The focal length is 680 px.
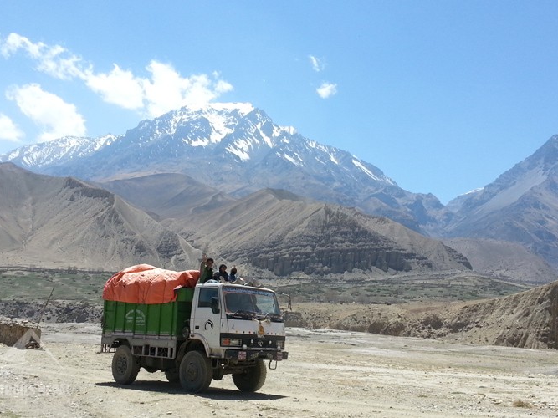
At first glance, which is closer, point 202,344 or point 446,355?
point 202,344

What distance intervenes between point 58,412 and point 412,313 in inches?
2237

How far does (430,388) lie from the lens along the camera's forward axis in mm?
20959

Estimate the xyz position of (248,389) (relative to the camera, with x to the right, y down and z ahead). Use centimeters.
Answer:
(-82, 494, 1843)

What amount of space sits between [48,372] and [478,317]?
43.2 metres

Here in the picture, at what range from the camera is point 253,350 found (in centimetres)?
1674

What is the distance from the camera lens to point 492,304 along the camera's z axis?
57230 mm

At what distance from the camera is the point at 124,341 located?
19297mm

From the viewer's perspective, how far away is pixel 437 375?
2637 centimetres

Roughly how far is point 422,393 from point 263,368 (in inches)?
189

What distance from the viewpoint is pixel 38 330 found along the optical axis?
36.2 m

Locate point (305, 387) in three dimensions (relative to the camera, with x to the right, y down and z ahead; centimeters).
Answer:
(80, 538, 2037)

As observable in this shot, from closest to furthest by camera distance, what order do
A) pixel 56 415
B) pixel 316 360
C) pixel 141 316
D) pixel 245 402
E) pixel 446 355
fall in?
pixel 56 415, pixel 245 402, pixel 141 316, pixel 316 360, pixel 446 355

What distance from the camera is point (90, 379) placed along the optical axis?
20513 millimetres

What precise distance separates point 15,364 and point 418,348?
103 ft

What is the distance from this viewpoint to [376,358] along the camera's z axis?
127ft

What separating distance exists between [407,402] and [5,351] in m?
21.5

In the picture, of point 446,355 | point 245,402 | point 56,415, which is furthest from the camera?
point 446,355

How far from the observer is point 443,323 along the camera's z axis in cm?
6090

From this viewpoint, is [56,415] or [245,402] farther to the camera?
[245,402]

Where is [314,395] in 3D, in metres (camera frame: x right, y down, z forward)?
(0.95, 4.97, 17.98)

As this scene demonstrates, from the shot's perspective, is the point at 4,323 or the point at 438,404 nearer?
the point at 438,404

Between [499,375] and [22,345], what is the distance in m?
23.0
